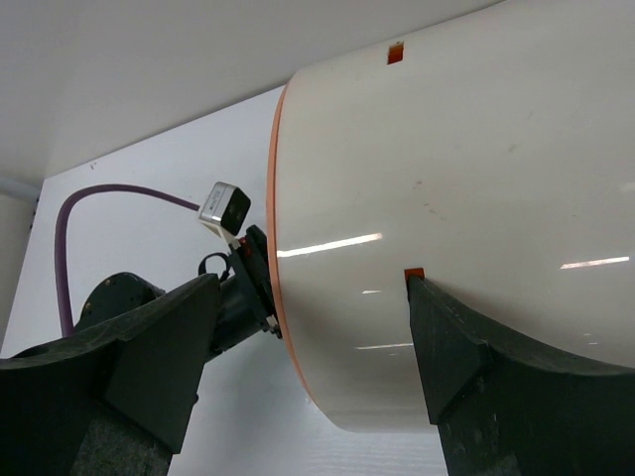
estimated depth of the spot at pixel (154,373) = 0.097 m
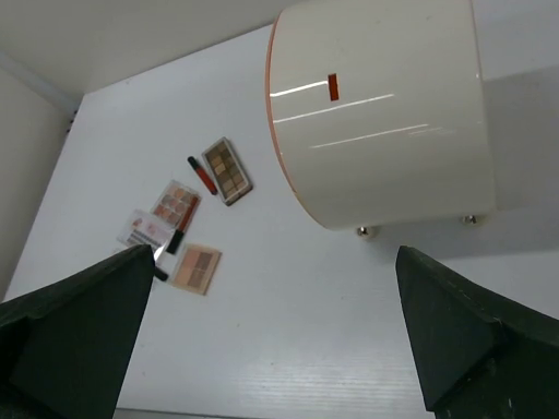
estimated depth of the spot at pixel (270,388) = 0.507 m
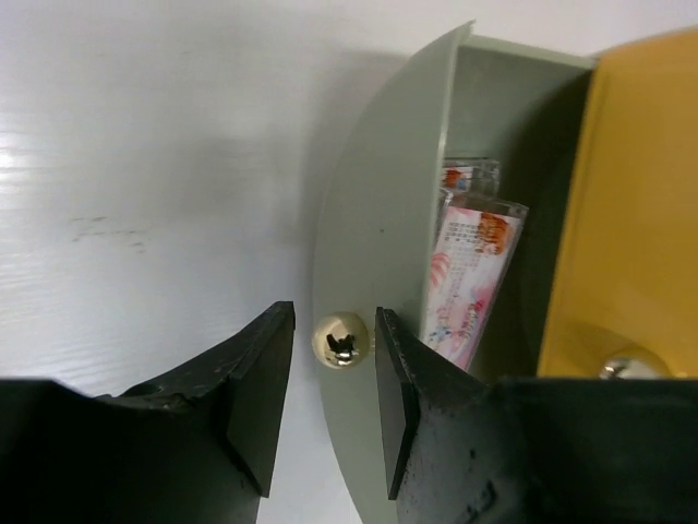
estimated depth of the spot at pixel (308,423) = 0.253 m
